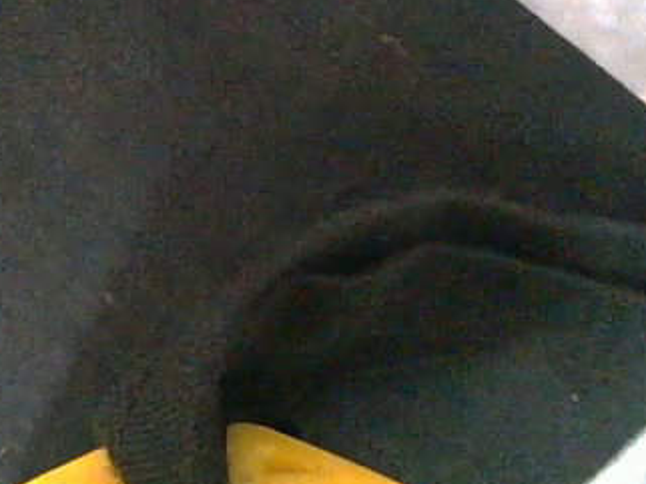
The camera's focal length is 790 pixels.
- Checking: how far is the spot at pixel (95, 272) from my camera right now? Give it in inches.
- 5.4 in
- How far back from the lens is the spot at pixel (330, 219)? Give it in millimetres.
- 124 mm
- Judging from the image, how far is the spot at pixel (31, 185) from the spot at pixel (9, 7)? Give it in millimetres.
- 32 mm
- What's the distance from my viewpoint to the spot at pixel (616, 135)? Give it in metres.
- 0.117 m
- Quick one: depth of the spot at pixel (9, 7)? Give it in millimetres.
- 125 mm
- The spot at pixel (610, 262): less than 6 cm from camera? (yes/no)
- no
